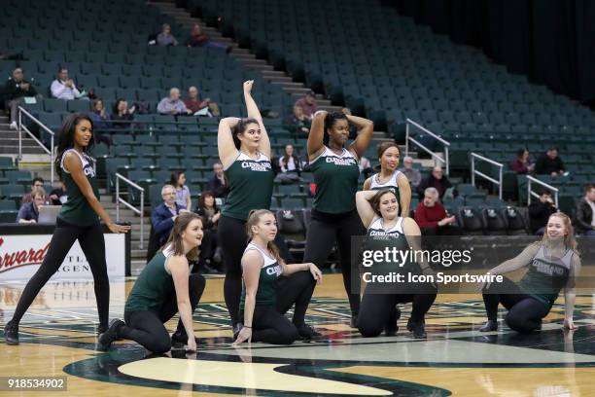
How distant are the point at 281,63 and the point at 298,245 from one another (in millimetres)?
8983

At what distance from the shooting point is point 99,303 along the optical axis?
714cm

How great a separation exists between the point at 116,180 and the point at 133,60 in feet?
16.1

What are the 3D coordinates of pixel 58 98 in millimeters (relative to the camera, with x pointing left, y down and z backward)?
(3735, -1560, -16844)

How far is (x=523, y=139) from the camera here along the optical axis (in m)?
19.5

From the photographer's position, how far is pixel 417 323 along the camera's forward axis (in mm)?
7148

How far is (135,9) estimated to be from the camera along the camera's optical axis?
72.1 feet

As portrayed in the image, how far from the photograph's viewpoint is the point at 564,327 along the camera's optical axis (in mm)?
7527

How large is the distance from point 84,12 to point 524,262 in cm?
1500

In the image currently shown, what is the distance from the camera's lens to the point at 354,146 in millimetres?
7578

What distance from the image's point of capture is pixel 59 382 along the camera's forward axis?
521cm

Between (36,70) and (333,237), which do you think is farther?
(36,70)

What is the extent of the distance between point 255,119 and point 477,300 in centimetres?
392

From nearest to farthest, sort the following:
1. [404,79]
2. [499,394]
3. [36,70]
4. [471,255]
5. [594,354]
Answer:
[499,394]
[594,354]
[471,255]
[36,70]
[404,79]

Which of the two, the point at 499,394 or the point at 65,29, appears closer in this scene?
the point at 499,394

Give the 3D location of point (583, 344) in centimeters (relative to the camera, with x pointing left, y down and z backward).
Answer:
(-178, 91, -671)

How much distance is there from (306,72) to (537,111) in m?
4.88

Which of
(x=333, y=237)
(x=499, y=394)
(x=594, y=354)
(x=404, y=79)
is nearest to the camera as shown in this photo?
(x=499, y=394)

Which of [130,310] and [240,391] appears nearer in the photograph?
[240,391]

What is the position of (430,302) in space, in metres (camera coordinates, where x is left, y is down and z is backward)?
(-0.88, 0.68, -7.11)

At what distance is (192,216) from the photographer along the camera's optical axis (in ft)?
21.3

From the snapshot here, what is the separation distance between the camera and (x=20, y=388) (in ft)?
16.6

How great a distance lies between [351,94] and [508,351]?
1472 cm
